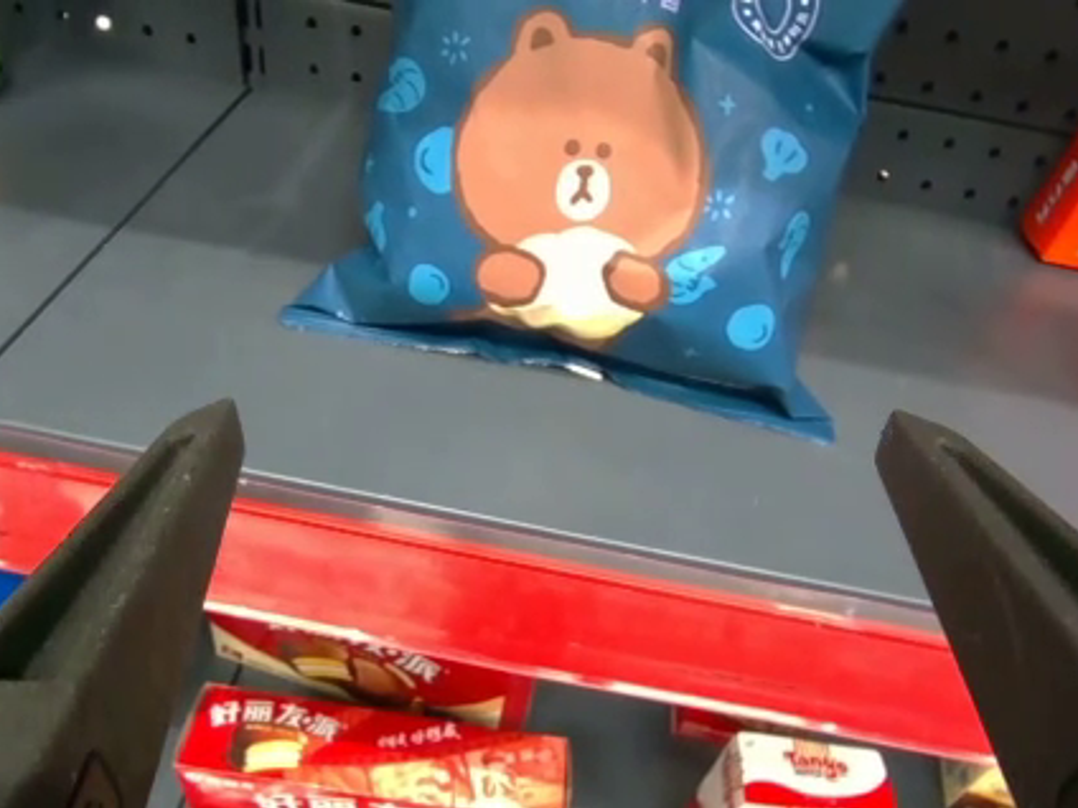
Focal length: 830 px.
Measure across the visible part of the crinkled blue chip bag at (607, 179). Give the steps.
Real span ~ 16.9 cm
Edges: (369, 142), (831, 215)
Span in the image = sqrt((831 - 369)**2 + (215 - 142)**2) = 468 px
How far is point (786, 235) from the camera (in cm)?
29.4
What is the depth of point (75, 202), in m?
0.360
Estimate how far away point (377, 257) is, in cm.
30.7
